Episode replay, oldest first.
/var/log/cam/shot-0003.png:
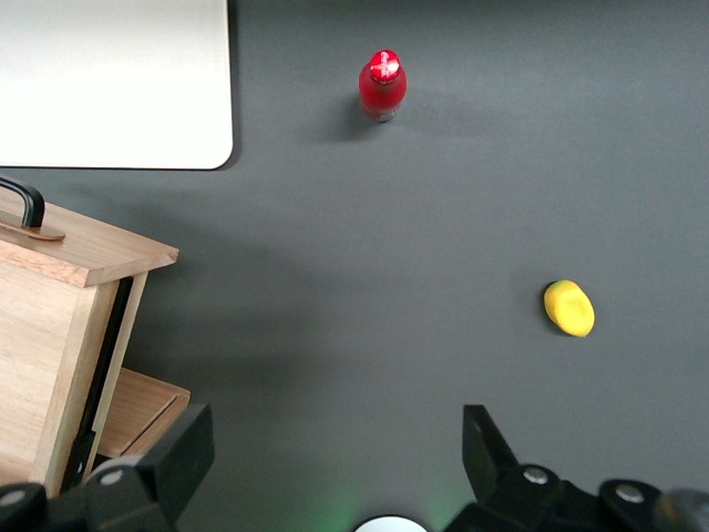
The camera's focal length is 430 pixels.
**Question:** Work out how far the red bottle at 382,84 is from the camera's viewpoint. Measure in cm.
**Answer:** 40 cm

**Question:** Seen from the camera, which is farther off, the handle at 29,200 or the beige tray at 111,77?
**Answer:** the beige tray

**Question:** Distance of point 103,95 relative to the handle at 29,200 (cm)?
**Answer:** 30 cm

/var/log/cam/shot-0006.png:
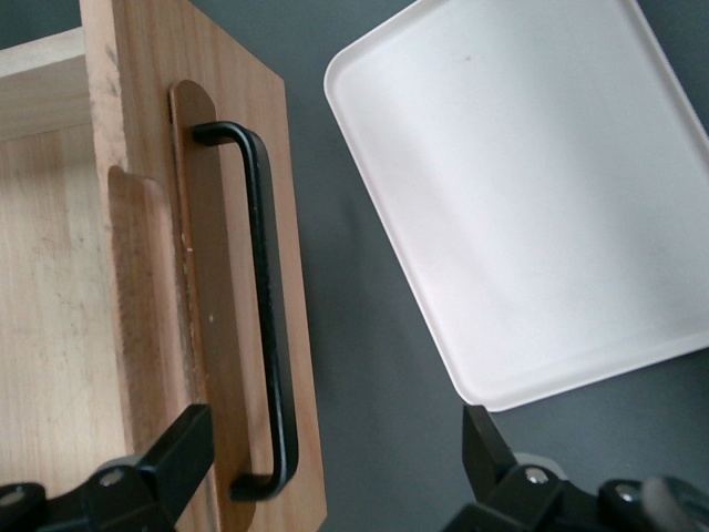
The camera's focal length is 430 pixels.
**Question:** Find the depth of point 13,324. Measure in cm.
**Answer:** 31 cm

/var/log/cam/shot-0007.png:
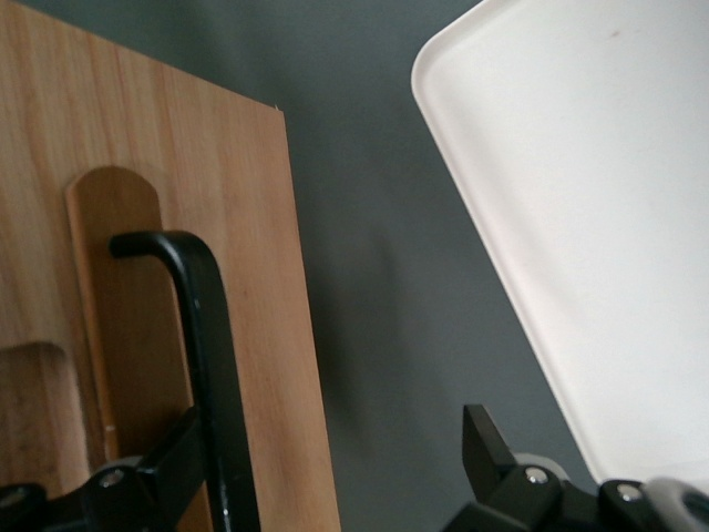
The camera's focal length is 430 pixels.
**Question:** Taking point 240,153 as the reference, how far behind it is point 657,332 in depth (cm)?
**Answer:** 9 cm

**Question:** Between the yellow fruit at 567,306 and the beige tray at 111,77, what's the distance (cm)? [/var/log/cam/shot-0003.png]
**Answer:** 68 cm

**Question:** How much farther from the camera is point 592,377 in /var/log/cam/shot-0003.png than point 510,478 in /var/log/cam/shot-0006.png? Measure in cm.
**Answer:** 54 cm

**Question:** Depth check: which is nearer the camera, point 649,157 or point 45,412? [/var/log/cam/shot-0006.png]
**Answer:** point 45,412

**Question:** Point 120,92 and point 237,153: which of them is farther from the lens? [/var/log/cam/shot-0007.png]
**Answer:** point 237,153

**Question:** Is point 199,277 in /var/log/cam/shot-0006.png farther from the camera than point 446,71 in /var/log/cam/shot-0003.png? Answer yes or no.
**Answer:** no

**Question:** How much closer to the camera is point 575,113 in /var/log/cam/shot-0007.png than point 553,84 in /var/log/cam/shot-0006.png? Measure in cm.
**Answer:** 8 cm

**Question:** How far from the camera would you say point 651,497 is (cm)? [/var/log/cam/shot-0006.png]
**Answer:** 9 cm

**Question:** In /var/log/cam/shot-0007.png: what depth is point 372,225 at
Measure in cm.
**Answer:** 38 cm

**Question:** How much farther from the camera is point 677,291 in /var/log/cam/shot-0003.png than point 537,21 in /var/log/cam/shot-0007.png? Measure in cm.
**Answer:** 30 cm

